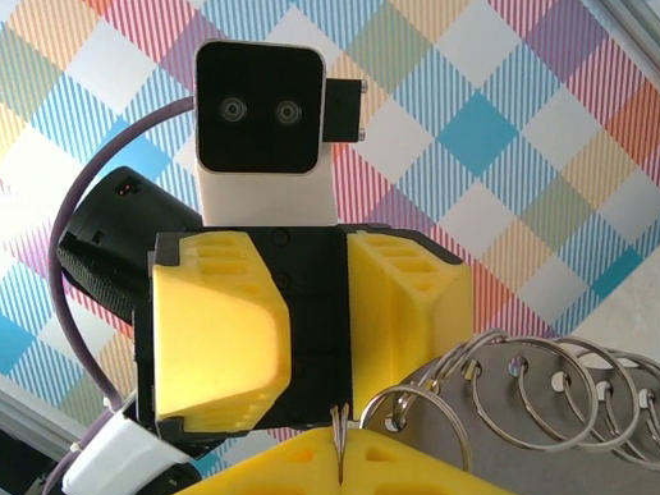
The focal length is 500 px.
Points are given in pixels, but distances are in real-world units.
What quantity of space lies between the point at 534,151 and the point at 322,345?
25.74 inches

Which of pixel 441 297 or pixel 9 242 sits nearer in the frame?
pixel 441 297

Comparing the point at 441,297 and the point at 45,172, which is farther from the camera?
the point at 45,172

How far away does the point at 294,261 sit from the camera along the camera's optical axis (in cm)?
17.7

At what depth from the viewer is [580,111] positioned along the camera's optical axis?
2.374 feet

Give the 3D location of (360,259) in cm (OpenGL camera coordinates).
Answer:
(0.9, -0.4, -15.1)

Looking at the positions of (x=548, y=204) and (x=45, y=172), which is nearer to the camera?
(x=45, y=172)

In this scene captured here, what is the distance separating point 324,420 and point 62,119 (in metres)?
0.667

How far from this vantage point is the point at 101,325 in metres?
0.755

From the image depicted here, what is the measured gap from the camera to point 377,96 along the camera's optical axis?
701 mm

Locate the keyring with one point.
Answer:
[549, 448]

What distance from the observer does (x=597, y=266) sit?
0.785 metres

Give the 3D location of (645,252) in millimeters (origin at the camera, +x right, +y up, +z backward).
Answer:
(498, -8, -785)

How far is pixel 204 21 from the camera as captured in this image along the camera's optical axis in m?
0.665

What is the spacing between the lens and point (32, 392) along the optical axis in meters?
0.776

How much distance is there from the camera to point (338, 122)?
182 millimetres

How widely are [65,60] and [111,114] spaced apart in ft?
0.281

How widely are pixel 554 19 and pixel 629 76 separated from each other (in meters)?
0.140
